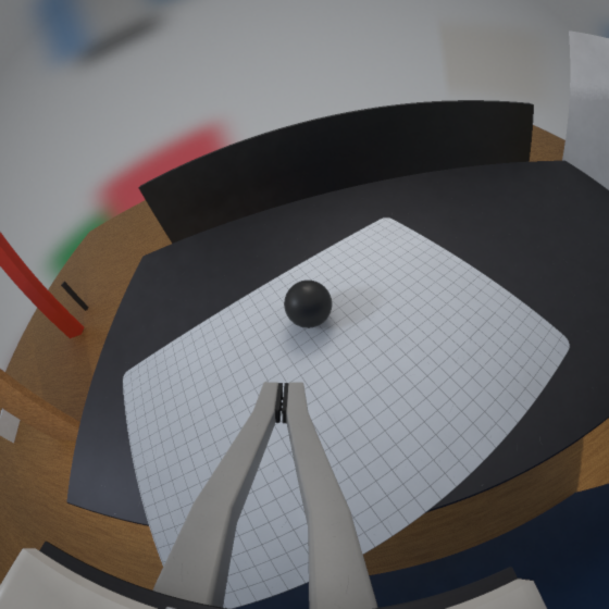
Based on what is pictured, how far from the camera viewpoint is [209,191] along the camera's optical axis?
0.705 metres

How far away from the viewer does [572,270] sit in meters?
0.279

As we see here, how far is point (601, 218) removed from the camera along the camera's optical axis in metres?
0.319

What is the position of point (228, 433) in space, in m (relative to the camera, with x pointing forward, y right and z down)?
(0.274, -0.082, 0.139)

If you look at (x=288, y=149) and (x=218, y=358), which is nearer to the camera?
(x=218, y=358)

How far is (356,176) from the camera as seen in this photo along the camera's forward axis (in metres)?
0.720

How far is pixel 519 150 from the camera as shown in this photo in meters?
0.641

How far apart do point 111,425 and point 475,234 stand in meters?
0.623

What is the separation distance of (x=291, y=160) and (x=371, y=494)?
2.378ft

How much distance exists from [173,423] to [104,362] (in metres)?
0.224

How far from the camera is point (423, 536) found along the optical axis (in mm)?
708

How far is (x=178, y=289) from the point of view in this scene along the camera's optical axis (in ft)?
1.554

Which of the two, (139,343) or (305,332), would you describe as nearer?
(305,332)

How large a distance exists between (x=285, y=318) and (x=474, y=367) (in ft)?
0.777

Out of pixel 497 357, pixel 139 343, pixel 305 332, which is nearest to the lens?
pixel 497 357

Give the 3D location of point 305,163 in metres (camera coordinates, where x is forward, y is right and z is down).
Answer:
(0.681, 0.001, -0.374)

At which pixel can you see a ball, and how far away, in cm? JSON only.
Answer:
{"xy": [308, 303], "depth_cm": 30.2}

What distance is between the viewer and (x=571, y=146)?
0.438 m
